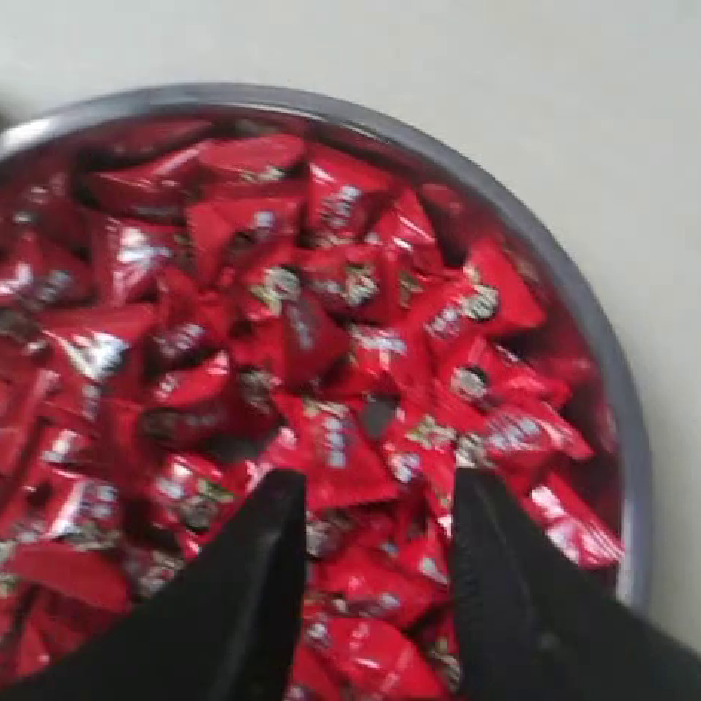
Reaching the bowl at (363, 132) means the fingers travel 0.005 meters to the left, 0.050 meters up and 0.121 meters forward.
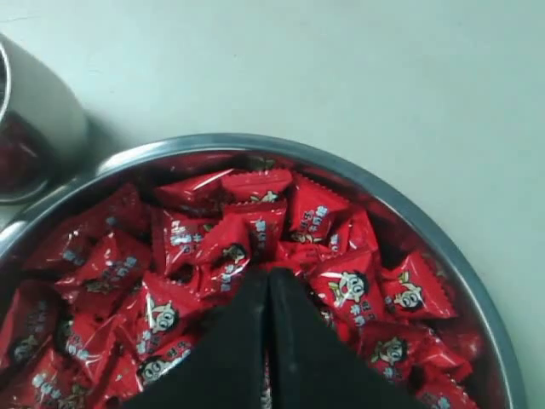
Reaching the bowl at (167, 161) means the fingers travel 0.044 meters to the left, 0.018 meters up and 0.074 meters forward.
